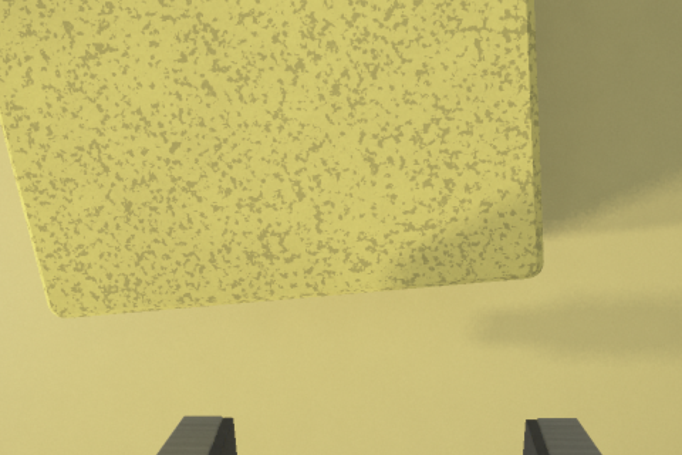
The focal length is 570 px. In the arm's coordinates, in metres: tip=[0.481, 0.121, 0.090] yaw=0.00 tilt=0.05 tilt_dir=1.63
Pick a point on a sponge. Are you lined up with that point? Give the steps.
Sponge: pixel (274, 122)
Where the gripper would land: (380, 335)
Error right in the picture ≈ -0.020 m
Error up in the picture ≈ 0.064 m
Picture right, in the arm's axes = (cos(yaw), sin(yaw)) = (cos(0.00), sin(0.00)) = (1.000, 0.000)
Picture up, in the arm's axes = (-sin(yaw), cos(yaw)) = (0.000, 1.000)
Move = error right * picture right + error up * picture up = -0.020 * (1.000, 0.000) + 0.064 * (0.000, 1.000) = (-0.020, 0.064) m
Goal = tip + move = (0.481, 0.121) + (-0.020, 0.064) = (0.461, 0.185) m
Length of the move = sqrt((-0.020)^2 + 0.064^2) = 0.067 m
Lined up (within 0.02 m)? 0.067 >= 0.02, so no
